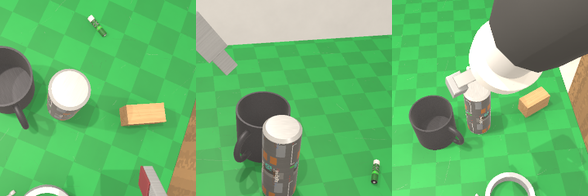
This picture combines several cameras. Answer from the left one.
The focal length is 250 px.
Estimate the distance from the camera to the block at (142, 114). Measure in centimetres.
42.1 cm or so.
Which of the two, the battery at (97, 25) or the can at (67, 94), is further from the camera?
My answer is the battery.
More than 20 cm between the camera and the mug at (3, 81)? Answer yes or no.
yes
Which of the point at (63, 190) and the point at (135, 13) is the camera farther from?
The point at (135, 13) is more distant.
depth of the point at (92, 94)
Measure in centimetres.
Maybe 45.0 cm.
